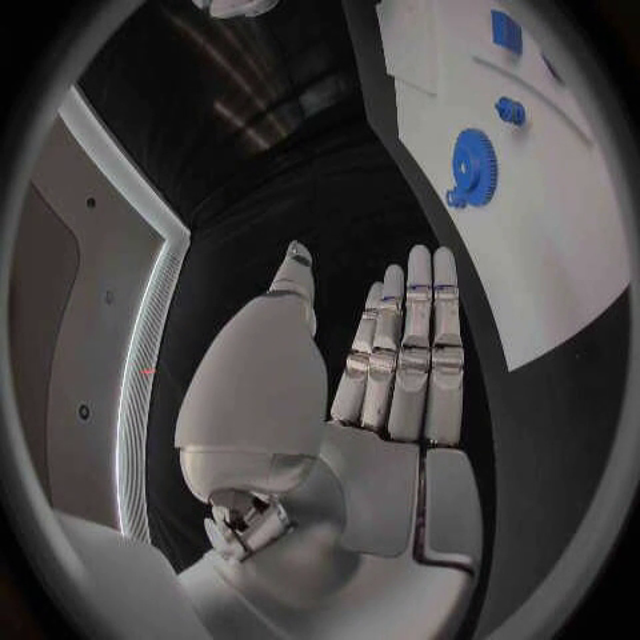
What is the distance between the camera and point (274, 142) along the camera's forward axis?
43.24 inches

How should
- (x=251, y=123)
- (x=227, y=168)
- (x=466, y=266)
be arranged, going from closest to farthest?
(x=466, y=266) → (x=251, y=123) → (x=227, y=168)

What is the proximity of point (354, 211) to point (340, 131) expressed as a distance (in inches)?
26.82

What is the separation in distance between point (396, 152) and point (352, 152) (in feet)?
3.167

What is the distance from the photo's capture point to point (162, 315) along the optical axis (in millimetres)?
1266

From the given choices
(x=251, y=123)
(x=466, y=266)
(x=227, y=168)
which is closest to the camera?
(x=466, y=266)

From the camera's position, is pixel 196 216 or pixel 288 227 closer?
pixel 288 227

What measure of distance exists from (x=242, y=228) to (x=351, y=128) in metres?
1.005

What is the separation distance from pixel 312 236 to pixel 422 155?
751 mm

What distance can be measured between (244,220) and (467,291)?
141.8 centimetres

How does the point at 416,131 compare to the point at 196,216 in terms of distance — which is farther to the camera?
the point at 196,216

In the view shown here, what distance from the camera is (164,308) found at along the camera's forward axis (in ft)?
4.241

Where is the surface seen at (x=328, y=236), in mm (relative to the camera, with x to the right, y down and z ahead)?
(35, -335, 868)

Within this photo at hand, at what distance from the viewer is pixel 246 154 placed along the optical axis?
114.1cm

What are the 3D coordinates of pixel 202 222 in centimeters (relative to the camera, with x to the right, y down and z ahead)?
(-124.6, -82.6, 155.3)

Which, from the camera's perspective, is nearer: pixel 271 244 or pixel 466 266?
pixel 466 266

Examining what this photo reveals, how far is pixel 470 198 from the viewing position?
12.1cm

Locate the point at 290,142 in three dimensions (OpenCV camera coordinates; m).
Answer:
(-0.238, -1.085, 1.114)

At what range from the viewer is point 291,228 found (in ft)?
3.281

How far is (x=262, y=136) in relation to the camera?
1050 mm

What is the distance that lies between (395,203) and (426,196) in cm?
65.0

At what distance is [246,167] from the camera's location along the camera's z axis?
1233 mm

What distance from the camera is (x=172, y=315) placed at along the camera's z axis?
4.150 ft
